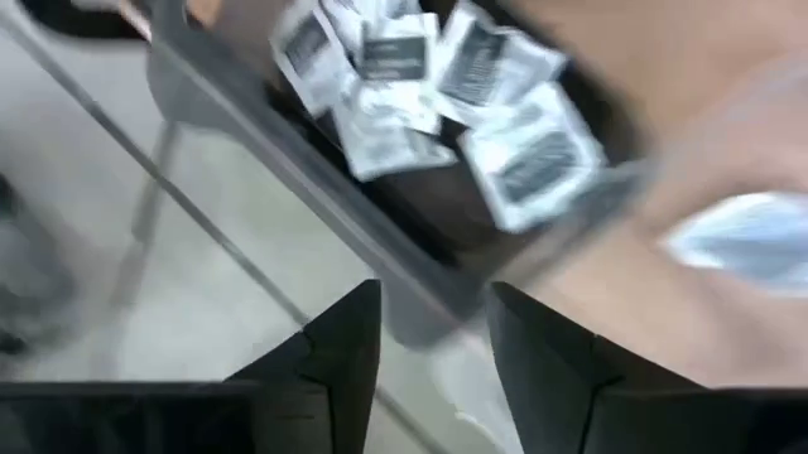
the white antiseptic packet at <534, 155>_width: 5.9 cm.
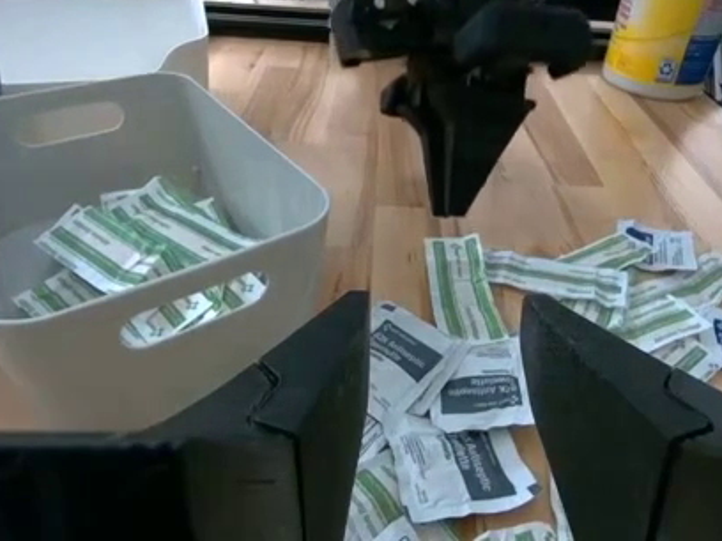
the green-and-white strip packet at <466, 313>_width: 3.3 cm.
